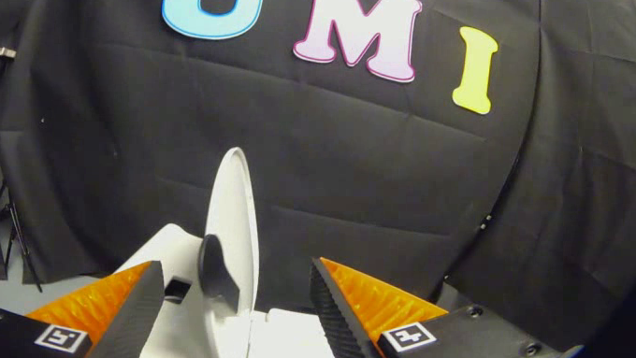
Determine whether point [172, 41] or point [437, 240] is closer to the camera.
point [172, 41]
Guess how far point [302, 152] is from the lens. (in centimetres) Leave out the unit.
89.7
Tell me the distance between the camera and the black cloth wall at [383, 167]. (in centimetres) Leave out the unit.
94.7
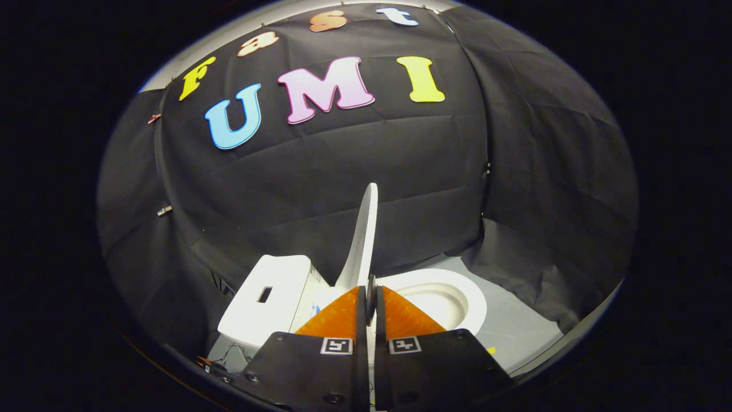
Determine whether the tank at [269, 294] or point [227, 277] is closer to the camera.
tank at [269, 294]
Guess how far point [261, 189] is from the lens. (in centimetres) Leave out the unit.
77.6
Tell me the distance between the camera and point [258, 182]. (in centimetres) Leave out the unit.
75.8
